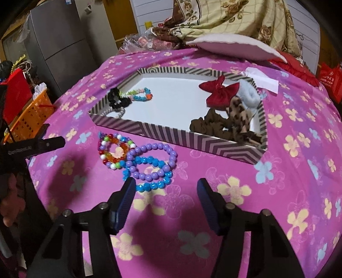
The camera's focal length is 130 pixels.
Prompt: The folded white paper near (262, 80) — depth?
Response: 26.1 cm

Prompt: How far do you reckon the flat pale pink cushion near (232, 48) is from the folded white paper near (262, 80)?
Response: 22.2 cm

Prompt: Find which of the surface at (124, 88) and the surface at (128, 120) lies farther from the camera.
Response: The surface at (124, 88)

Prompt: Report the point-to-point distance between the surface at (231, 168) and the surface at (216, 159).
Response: 2.5 cm

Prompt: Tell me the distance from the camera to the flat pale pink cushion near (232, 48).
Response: 35.9 cm

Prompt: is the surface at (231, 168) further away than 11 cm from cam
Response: Yes

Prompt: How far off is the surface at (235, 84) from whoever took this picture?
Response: 21.4 cm

